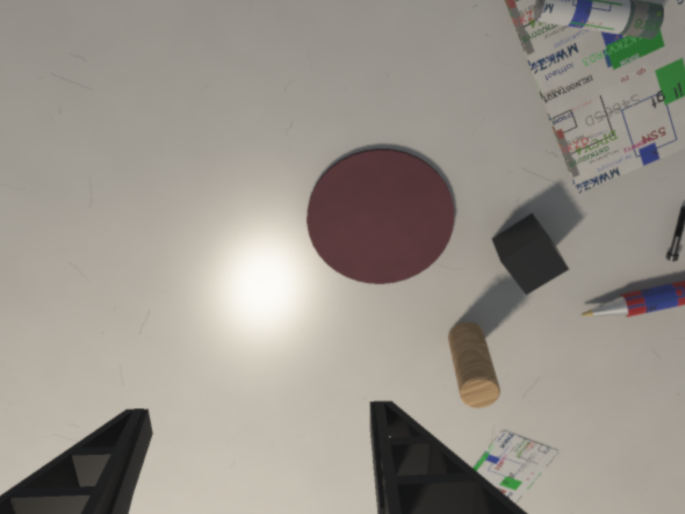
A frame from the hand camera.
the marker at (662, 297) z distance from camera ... 45.2 cm
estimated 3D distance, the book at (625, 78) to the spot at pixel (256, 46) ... 21.5 cm
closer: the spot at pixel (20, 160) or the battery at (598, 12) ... the battery at (598, 12)
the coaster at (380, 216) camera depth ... 43.7 cm
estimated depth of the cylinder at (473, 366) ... 43.6 cm
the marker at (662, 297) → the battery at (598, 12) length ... 20.3 cm
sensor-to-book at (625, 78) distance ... 38.6 cm
